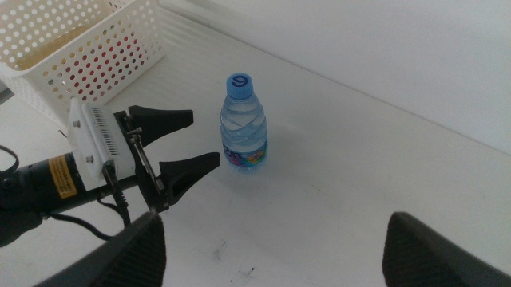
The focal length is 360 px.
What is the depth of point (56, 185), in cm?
33.4
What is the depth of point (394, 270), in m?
0.111
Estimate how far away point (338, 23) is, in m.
0.568
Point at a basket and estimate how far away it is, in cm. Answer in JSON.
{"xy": [100, 33], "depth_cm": 52.5}
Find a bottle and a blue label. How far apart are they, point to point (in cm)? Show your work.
Bottle: at (243, 128), depth ≈ 45.5 cm
Blue label: at (240, 159), depth ≈ 50.2 cm
Offset across the image ≈ 4.0 cm
Depth offset = 50.2 - 45.5 = 4.7 cm
Total distance = sqrt(offset across the image^2 + depth offset^2) = sqrt(4.0^2 + 4.7^2) = 6.2 cm
